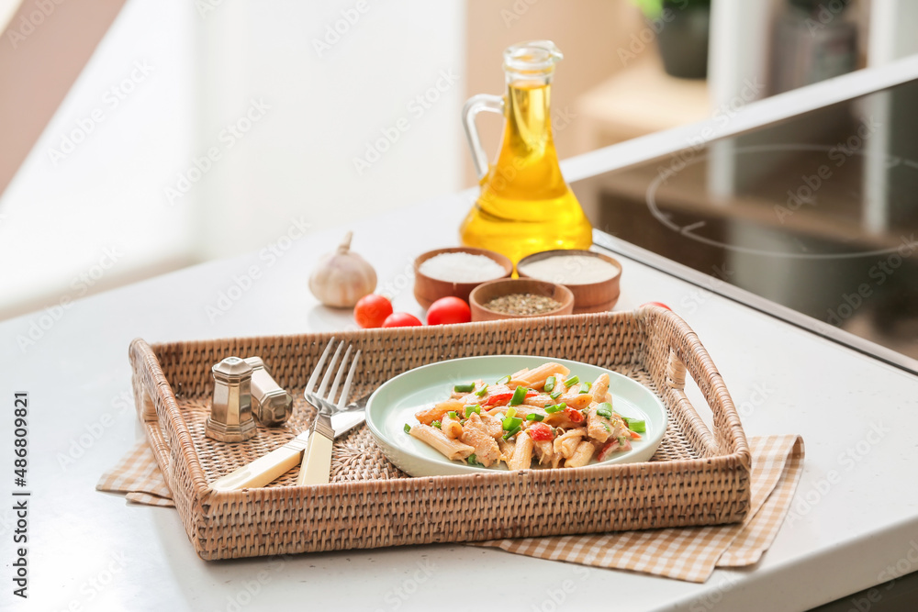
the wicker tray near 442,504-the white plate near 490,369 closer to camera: the wicker tray
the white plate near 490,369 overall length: 231 millimetres
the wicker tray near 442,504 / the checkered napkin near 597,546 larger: the checkered napkin
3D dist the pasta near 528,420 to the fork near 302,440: 173 millimetres
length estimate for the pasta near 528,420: 175 millimetres
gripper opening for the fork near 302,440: 27 millimetres
